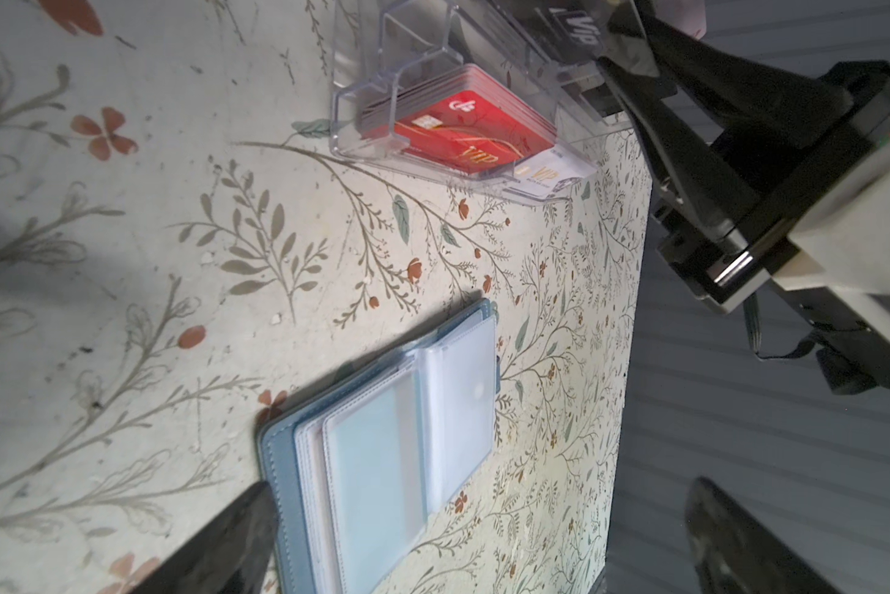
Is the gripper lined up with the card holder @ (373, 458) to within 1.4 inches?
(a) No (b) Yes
(a)
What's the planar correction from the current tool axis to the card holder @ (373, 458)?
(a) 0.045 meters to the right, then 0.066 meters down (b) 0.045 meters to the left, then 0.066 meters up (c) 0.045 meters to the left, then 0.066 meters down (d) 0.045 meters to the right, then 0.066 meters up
(c)
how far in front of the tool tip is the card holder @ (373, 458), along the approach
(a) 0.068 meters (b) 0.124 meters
(a)
